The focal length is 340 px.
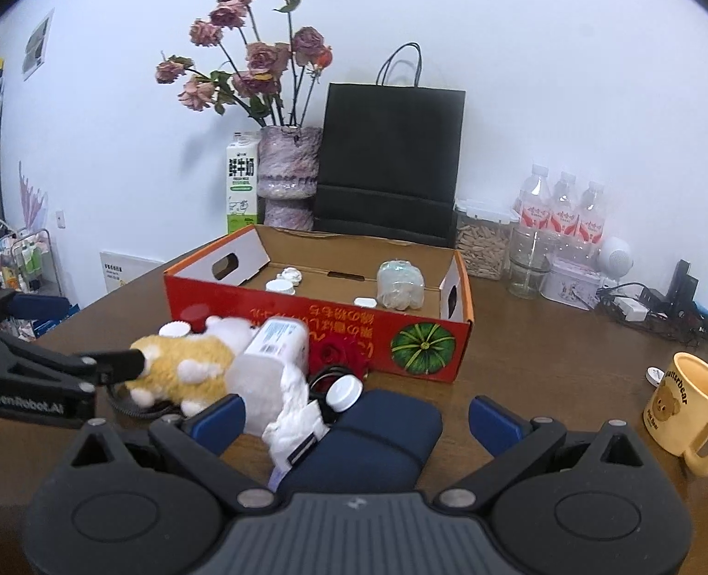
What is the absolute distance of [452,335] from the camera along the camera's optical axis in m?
0.298

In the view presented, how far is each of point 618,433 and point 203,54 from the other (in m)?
1.038

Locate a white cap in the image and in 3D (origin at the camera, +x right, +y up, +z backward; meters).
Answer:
[344, 392], at (-0.008, -0.081, -0.257)

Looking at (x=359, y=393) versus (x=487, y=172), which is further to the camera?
(x=487, y=172)

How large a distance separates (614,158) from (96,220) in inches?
63.97

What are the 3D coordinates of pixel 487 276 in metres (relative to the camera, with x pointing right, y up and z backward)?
(0.244, 0.022, -0.598)

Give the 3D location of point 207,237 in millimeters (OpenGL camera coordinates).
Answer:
(-414, 146, -905)

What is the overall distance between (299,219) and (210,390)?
20.01 inches

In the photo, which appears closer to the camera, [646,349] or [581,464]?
[581,464]

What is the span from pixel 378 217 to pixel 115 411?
1.690ft

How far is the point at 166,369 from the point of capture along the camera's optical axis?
23.1cm

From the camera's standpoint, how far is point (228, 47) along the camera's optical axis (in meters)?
0.678

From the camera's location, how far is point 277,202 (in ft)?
2.195

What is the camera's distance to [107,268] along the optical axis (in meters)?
1.115

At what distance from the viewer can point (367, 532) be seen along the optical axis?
0.045m

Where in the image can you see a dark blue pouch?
(381, 439)

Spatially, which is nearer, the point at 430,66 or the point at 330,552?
the point at 330,552

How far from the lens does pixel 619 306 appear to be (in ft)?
1.671

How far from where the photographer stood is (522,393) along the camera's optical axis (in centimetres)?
31.0
